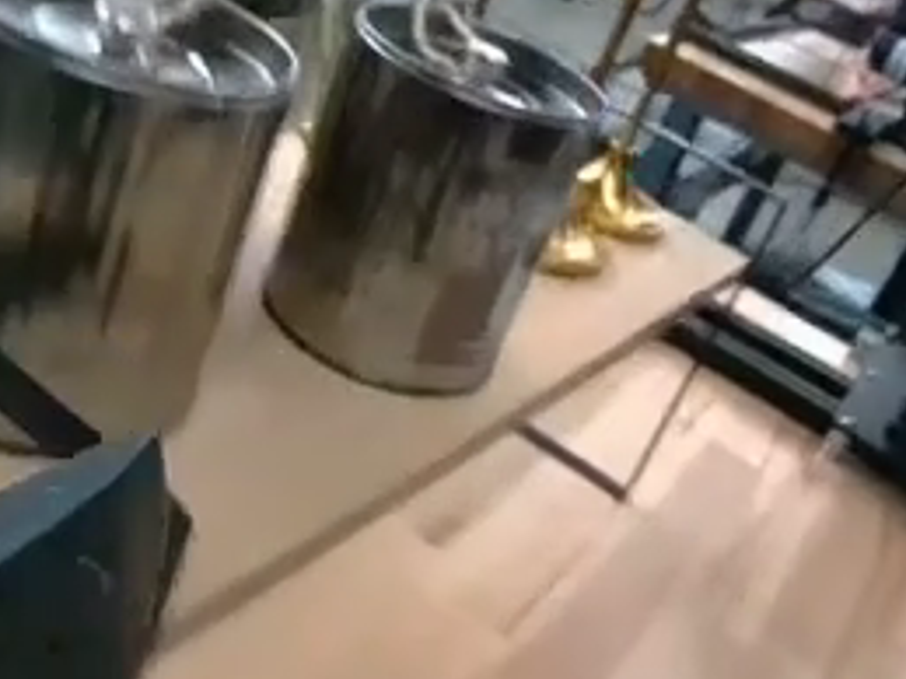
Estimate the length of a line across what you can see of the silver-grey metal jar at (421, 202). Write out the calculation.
Real size ≈ 7.2 cm
Edge pixels: (308, 161), (541, 247)
Size in the image = √((541 - 308)² + (247 - 161)²) = 248 px
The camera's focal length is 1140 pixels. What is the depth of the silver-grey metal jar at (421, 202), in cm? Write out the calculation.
Depth = focal length × real size / size in the image = 1140 × 7.2 / 248 = 33.1 cm
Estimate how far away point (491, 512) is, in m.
0.57
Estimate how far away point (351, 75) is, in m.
0.32
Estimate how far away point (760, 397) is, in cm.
81.4
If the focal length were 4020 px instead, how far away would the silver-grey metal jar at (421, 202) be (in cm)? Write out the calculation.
Depth = focal length × real size / size in the image = 4020 × 7.2 / 248 = 116.7 cm
